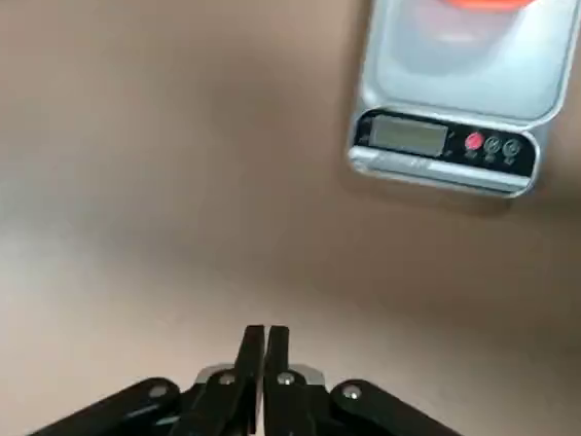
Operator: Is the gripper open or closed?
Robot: Closed, or very nearly
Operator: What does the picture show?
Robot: A black gripper above a plain brownish surface with a silver digital scale on it and an orange object partly in view at the top edge.
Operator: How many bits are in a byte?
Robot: Eight bits
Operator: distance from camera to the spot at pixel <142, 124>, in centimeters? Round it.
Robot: about 34 centimetres
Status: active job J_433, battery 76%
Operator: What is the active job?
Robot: The active job is J_433.
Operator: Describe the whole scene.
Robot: A silver digital scale with a small display and a few buttons sits at the upper right on a plain brownish surface. Part of an orange object shows over the scale at the top edge. Black gripper fingers come in from the bottom, and the rest of the surface is bare.
